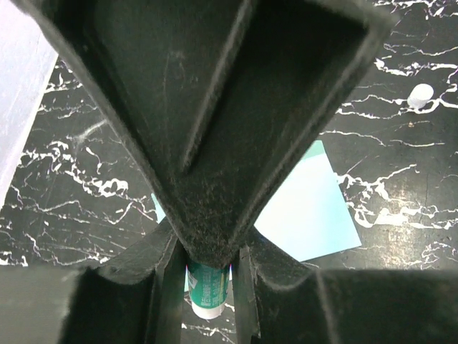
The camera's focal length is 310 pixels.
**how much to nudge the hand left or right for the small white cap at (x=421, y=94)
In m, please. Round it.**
right: 0.23 metres

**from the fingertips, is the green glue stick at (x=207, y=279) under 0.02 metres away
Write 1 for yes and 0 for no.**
0

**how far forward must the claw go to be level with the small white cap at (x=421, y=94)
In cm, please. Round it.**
21 centimetres

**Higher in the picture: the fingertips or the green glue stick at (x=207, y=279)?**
the fingertips

